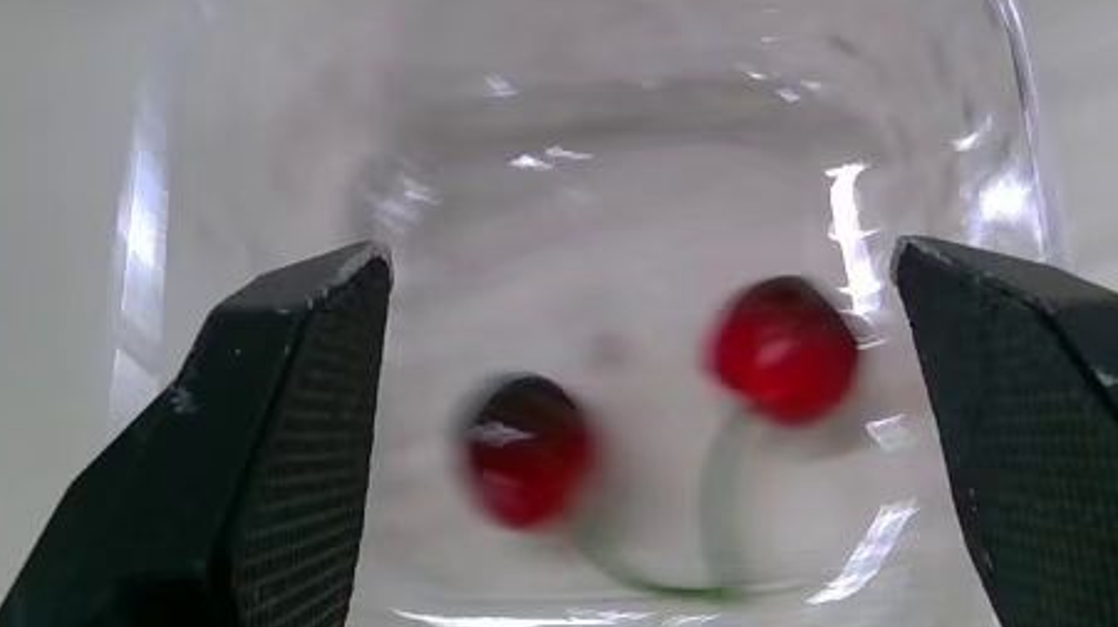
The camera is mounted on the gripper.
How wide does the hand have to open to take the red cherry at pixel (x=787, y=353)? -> ~2.9cm.
